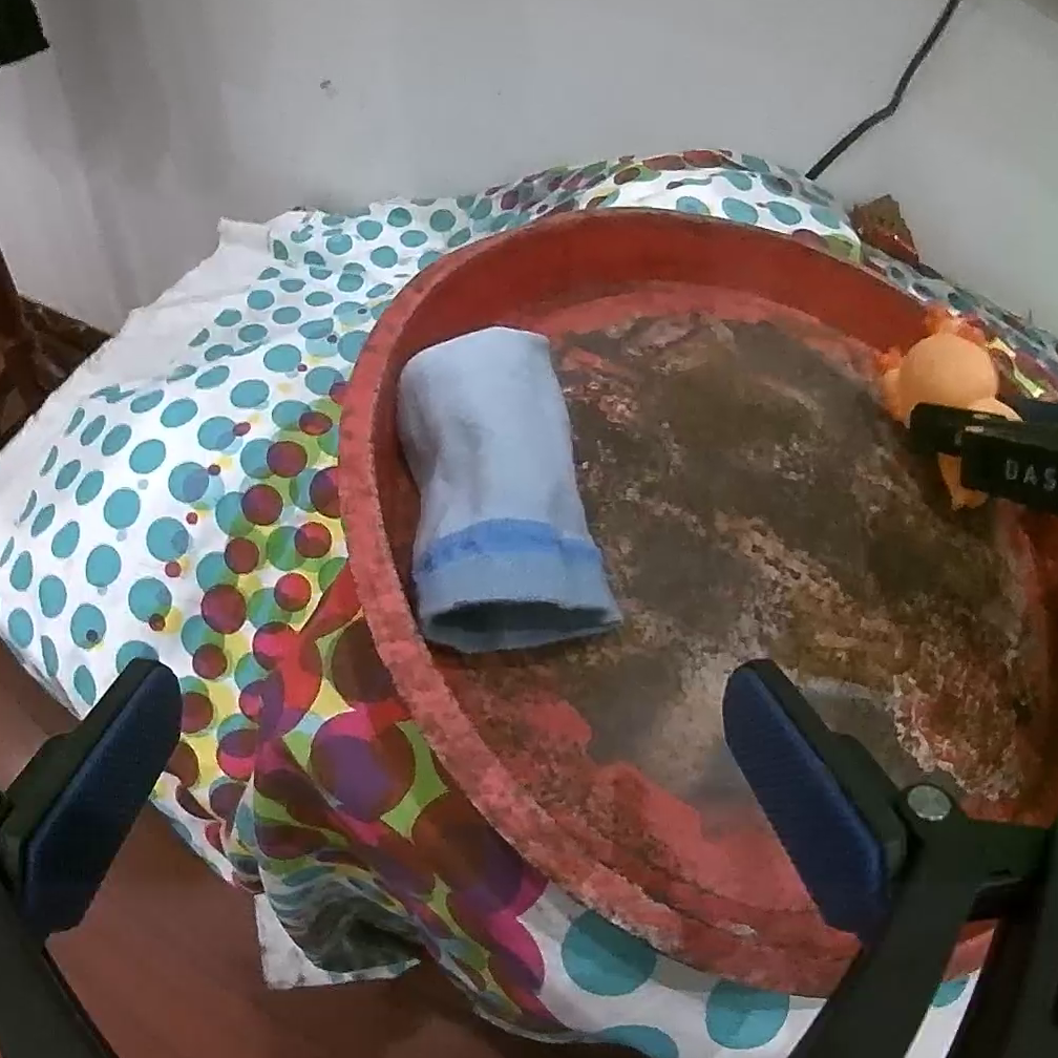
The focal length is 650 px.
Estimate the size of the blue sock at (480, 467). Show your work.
True span ≈ 9.2 cm
Endpoints: (447, 340), (527, 648)
Span in pixels = sqrt((527 - 447)^2 + (648 - 340)^2) = 318 px
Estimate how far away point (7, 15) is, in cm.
43.8
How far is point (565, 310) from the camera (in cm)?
28.2
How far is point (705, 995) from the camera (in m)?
0.111
